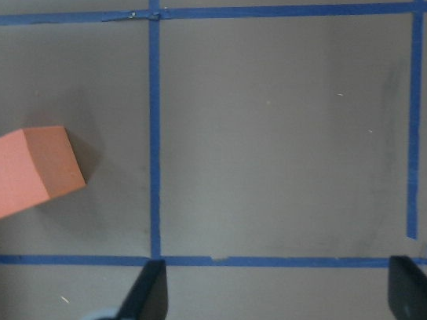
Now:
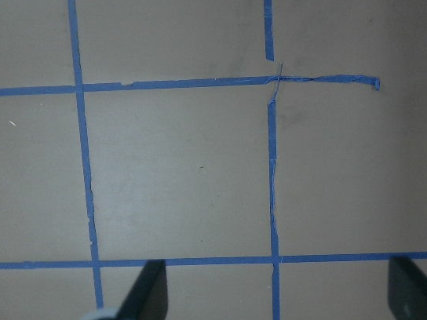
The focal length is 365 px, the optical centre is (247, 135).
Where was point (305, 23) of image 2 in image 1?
out of view
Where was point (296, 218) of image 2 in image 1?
out of view
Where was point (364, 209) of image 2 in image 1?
out of view
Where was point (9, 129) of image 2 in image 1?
[61, 306]
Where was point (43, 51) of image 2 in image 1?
[113, 211]
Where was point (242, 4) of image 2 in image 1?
[379, 165]
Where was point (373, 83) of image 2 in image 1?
out of view
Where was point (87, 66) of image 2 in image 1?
[168, 232]
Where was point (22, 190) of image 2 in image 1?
out of view
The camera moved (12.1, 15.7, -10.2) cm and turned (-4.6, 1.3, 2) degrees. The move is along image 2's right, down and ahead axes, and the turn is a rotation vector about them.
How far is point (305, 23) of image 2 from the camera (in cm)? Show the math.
In image 1: out of view, so can't triangulate
Depth by eye ~ 44.7 cm
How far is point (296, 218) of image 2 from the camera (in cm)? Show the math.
In image 1: out of view, so can't triangulate
Depth by eye ~ 48.3 cm
